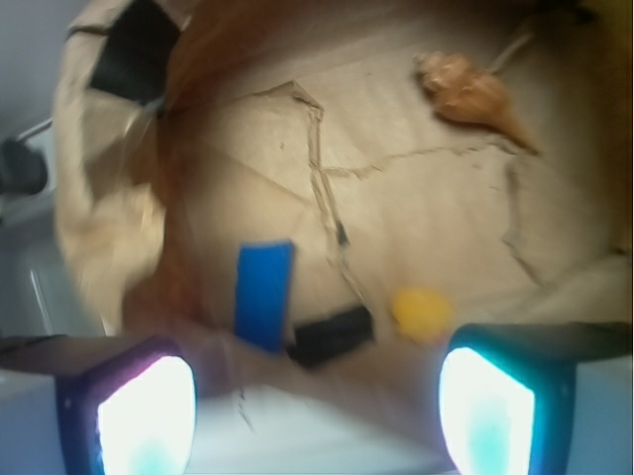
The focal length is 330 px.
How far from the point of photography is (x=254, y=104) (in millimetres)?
203

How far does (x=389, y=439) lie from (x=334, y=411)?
39mm

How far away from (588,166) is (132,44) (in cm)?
23.6

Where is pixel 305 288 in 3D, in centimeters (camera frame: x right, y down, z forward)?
(0.3, 2.9, 20.3)

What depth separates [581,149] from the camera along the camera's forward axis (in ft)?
0.569

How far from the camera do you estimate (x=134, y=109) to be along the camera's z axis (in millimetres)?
116

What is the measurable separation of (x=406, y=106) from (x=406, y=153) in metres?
0.028

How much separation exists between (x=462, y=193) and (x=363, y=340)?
4.16 inches

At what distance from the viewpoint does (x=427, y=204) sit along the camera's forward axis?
19.1 cm

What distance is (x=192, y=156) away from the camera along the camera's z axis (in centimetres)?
21.1

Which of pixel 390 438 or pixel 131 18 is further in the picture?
pixel 390 438

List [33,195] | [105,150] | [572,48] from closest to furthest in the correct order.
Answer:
[105,150], [572,48], [33,195]

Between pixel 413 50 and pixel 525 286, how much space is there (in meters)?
0.153

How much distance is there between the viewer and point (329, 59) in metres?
0.194

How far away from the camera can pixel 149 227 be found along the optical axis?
11.0cm

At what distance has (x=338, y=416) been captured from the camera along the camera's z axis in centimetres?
20.5

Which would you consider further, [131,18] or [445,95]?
[445,95]

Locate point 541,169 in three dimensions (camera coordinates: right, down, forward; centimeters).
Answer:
(13.8, -4.2, 17.8)

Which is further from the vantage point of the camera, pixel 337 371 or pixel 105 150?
pixel 337 371

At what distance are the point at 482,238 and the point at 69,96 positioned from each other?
20.7cm

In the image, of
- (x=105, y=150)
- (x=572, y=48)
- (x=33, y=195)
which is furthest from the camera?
(x=33, y=195)

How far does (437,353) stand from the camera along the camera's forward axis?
0.193m

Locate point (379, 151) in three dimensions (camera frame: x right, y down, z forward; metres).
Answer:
(0.047, -0.054, 0.193)
